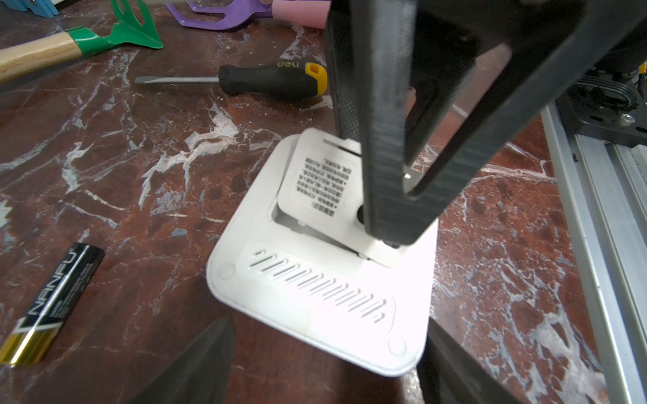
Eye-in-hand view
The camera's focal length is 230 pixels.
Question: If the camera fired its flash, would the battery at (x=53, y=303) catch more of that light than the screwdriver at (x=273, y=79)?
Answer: yes

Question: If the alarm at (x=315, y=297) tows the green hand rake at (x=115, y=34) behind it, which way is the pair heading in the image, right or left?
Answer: right

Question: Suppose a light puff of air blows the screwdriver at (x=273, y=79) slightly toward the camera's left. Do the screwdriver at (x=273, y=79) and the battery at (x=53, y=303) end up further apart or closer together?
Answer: closer together

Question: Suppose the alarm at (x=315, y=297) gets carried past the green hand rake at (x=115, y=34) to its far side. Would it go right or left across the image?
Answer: left

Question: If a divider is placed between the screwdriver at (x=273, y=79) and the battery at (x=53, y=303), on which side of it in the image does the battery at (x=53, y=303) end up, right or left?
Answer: left

